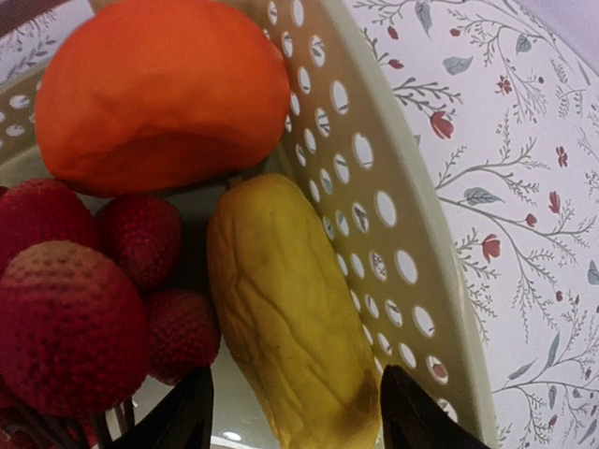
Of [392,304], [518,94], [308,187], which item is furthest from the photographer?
[518,94]

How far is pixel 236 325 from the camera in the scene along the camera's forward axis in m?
0.096

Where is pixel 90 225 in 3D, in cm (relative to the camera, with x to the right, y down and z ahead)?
(-6.0, 0.2, 8.0)

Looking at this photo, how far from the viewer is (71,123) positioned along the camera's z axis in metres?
0.063

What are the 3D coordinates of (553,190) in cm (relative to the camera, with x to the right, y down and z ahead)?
(17.8, -2.1, 17.1)

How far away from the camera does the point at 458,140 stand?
0.160m

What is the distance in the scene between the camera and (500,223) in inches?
6.28

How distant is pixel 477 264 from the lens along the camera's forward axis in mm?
154

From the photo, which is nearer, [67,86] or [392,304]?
[67,86]

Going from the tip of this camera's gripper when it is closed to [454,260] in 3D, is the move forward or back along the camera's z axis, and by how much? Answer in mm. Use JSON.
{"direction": "back", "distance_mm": 33}

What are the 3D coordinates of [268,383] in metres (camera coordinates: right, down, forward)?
(-0.009, 0.053, 0.095)

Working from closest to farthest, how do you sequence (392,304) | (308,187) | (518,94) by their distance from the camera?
(392,304)
(308,187)
(518,94)

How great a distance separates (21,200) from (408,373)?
12.3 centimetres

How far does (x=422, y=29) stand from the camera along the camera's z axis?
0.545 feet

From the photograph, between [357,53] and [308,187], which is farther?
[308,187]

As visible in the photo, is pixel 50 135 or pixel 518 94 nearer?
pixel 50 135

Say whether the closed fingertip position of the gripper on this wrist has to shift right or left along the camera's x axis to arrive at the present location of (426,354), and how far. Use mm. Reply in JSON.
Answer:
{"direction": "right", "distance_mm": 34}

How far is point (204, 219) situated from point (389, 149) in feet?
0.295

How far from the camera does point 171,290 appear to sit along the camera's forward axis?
0.106 meters

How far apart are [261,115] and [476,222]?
13.4 centimetres

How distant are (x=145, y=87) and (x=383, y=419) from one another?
119 millimetres

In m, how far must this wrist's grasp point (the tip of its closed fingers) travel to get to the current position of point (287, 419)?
0.018

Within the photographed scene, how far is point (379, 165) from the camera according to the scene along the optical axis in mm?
70

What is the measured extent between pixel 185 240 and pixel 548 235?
21.8cm

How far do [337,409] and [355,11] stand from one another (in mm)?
199

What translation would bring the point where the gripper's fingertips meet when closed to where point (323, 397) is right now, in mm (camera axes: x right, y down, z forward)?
(8, 5, -2)

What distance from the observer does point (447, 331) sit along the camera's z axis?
0.064 metres
